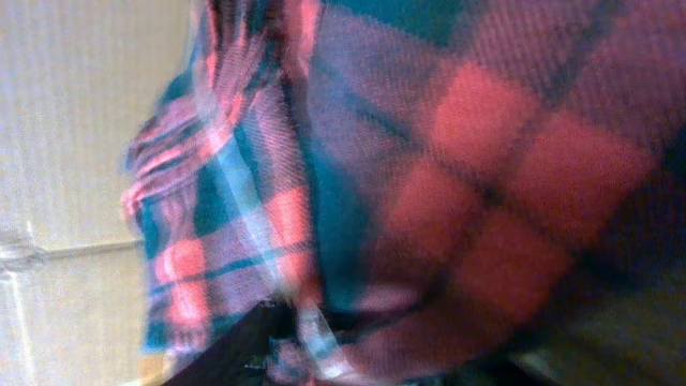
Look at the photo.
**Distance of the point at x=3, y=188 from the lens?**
26.9 centimeters

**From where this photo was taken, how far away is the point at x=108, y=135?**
29.4 centimeters

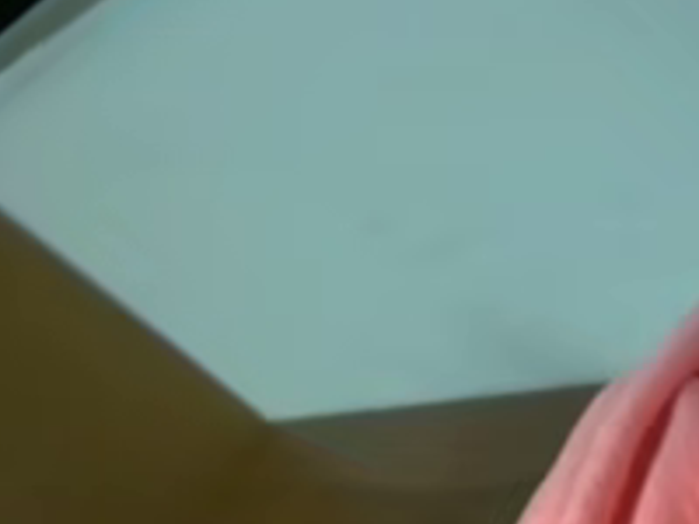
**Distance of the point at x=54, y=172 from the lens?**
89.1 centimeters

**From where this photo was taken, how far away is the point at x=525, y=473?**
72.4 centimeters

